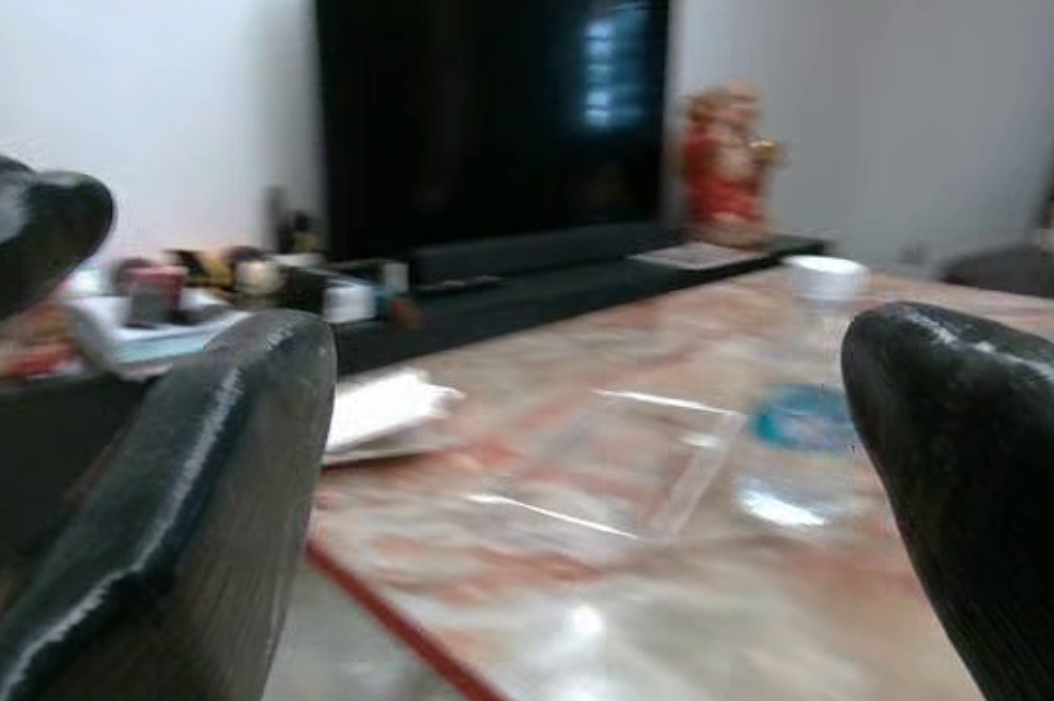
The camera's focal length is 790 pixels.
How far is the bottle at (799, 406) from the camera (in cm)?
39.9
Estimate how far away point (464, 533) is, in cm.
40.0
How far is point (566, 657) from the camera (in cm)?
31.1
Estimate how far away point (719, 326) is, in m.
0.798
